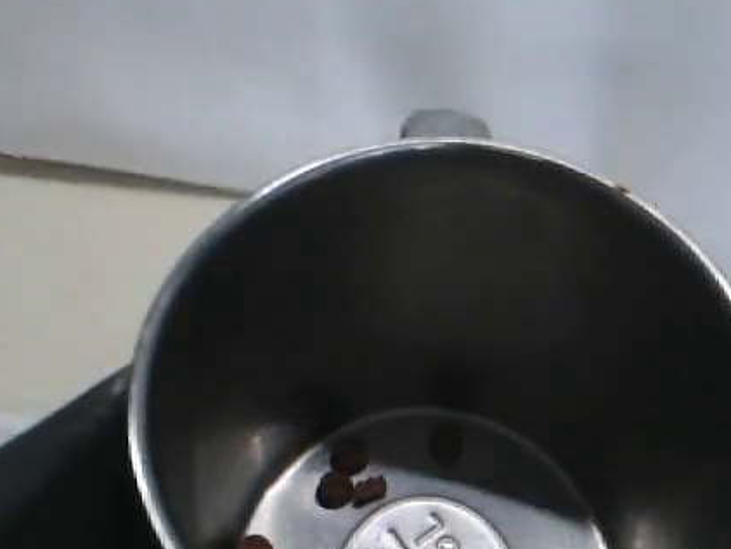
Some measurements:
[request] Measure point (392, 38) to the mug @ (458, 361), straight line.
[reply] 331 mm
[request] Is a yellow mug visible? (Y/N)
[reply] N
